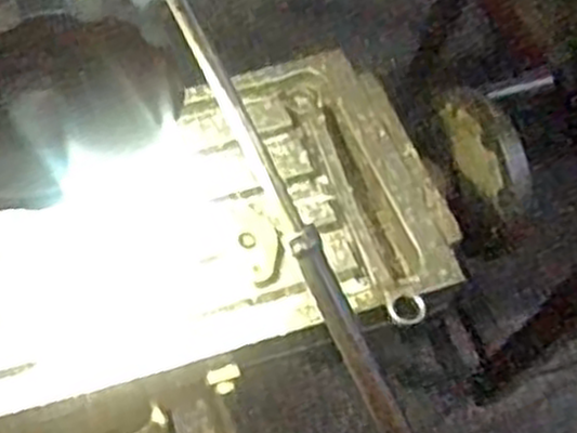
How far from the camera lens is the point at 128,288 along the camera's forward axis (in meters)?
0.64

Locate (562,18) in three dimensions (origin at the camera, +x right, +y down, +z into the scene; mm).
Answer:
(321, -237, 1090)

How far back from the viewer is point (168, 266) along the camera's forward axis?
652 millimetres

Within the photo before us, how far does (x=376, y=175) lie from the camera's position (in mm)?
710

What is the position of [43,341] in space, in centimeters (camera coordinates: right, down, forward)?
(-18.8, 9.7, 61.7)

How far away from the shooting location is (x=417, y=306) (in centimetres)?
61.7

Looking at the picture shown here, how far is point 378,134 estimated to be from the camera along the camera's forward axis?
72.3cm

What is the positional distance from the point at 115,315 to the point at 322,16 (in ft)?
4.91

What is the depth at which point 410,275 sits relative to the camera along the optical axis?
66.8cm

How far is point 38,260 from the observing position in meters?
0.62

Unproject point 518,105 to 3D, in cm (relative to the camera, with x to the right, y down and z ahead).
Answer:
(28.9, -14.3, 115.8)

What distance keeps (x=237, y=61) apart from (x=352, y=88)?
1326mm

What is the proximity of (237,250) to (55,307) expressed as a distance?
0.489 ft

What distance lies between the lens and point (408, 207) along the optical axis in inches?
27.21

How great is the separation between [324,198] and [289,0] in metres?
1.38

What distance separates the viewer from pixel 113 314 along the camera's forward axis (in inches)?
25.12
